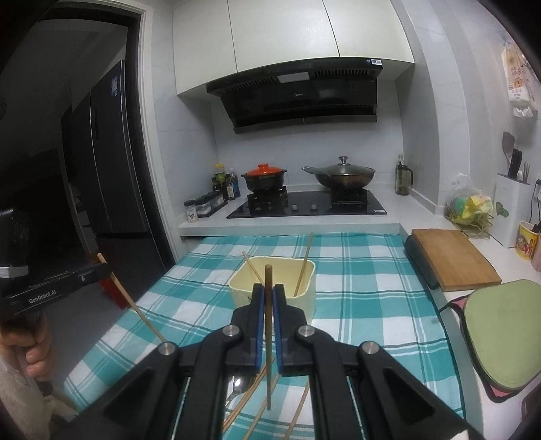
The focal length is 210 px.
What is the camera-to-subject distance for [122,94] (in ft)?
2.264

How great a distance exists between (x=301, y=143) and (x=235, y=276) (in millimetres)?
1047

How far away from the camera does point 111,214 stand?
106.7cm

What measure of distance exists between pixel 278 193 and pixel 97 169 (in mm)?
1176

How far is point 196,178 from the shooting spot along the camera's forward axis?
1.136 meters

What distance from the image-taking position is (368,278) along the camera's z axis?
20.62 inches

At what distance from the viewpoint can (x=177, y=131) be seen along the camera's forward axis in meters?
0.939

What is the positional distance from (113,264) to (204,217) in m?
0.978

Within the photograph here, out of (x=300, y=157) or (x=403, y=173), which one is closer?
(x=403, y=173)

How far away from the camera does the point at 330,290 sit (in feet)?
1.681

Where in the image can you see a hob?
[304, 203]

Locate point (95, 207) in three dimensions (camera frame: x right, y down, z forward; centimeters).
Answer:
(-125.1, -19.0, 112.1)

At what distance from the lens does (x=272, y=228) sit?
849mm

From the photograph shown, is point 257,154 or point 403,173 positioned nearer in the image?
point 403,173

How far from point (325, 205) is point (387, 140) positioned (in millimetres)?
630

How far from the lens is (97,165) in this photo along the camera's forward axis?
3.107 ft

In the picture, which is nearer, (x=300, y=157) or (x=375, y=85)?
(x=375, y=85)

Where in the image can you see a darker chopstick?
(268, 339)

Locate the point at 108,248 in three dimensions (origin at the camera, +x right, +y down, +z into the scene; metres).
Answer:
(-1.201, 0.112, 1.240)

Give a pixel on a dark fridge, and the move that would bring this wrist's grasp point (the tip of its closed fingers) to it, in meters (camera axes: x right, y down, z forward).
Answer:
(101,169), offset (-1.028, -0.441, 0.814)
